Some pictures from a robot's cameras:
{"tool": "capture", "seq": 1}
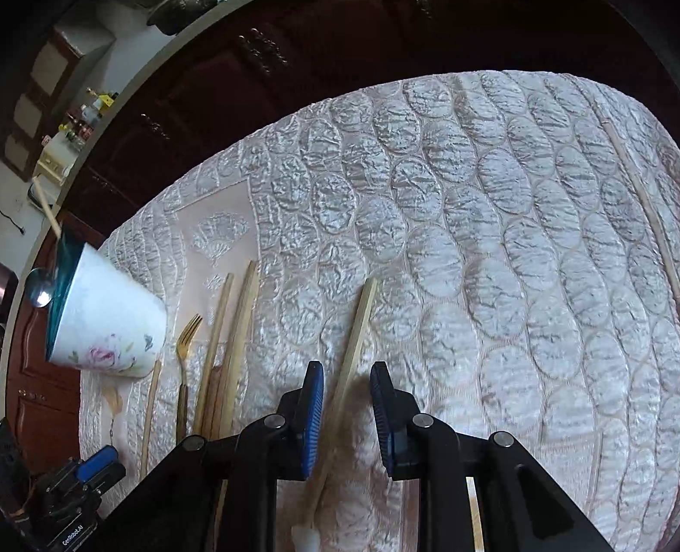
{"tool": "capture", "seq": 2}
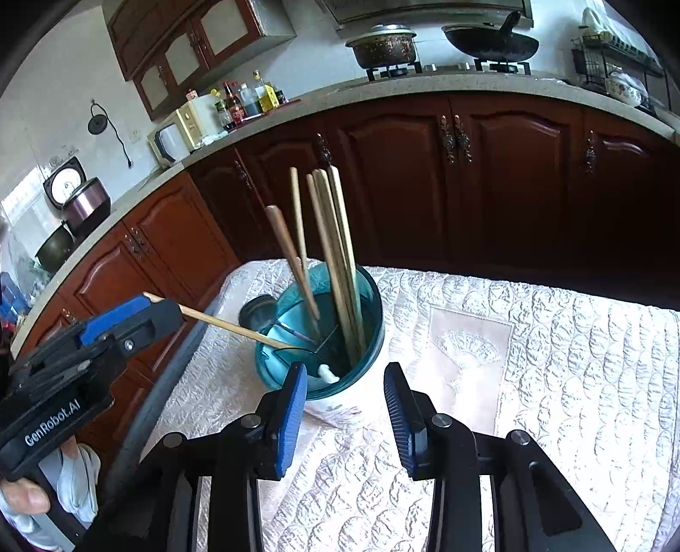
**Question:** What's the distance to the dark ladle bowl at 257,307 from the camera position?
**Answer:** I'd estimate 23 cm.

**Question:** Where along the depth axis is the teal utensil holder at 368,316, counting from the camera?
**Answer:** About 23 cm from the camera.

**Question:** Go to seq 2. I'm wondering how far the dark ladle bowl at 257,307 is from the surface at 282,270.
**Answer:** I'd say 19 cm.

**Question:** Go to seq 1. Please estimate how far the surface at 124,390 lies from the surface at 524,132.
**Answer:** About 43 cm apart.

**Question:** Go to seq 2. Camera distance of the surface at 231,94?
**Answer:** Somewhere near 103 cm.

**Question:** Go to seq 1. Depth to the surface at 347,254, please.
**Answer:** Maybe 16 cm.

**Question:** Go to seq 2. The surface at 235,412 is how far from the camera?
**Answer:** I'd say 30 cm.

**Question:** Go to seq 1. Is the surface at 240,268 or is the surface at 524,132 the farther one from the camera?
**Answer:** Probably the surface at 240,268.

